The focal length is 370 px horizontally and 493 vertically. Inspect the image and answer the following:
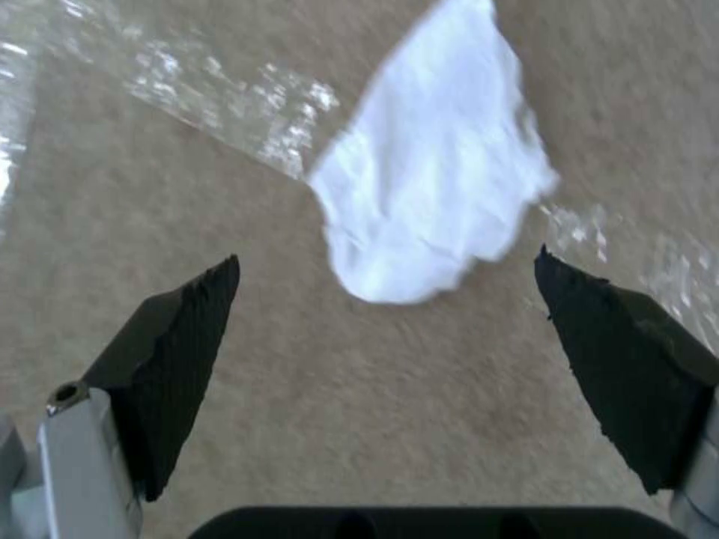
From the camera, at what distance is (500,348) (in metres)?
0.173

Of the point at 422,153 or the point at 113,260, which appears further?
the point at 113,260

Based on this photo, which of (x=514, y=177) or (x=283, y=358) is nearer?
(x=514, y=177)

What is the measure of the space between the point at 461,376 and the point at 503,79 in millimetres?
105

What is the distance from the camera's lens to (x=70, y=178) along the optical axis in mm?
242

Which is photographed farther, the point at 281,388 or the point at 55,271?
the point at 55,271

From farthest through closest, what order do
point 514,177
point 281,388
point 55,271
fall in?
1. point 55,271
2. point 281,388
3. point 514,177

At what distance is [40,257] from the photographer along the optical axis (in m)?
0.246

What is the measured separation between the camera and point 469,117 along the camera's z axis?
16.7cm

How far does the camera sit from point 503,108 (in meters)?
0.163

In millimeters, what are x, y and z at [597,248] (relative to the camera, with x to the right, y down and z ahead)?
(107, -7, 165)

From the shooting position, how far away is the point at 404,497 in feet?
0.597

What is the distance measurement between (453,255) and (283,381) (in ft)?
0.340

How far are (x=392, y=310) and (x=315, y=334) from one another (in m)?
0.043

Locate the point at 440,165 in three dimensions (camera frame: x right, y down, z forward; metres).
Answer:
(0.038, -0.037, 0.171)

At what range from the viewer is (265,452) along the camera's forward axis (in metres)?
0.201

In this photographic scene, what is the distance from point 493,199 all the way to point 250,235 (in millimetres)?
130

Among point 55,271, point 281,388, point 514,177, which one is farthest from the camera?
point 55,271

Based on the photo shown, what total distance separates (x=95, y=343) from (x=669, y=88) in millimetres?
328

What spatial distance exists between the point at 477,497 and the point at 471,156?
0.397 feet

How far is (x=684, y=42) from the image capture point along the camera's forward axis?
160 mm

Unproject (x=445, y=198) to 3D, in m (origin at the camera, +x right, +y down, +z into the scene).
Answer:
(0.040, -0.025, 0.171)

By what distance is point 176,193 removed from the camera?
22.1cm
